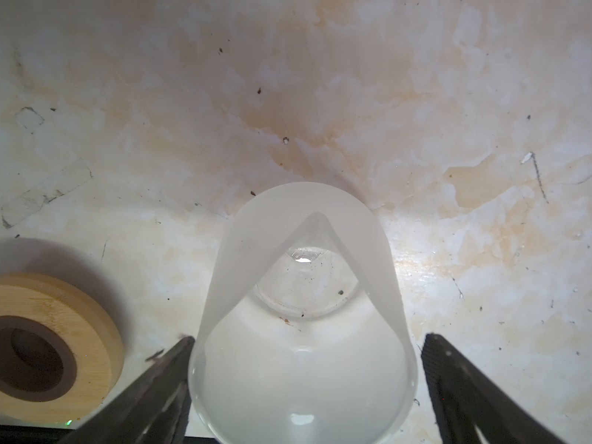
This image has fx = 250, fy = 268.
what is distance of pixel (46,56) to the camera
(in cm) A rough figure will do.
around 14 centimeters
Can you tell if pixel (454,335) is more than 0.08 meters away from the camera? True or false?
true
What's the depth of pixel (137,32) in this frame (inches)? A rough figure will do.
around 5 inches
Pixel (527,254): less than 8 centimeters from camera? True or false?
false
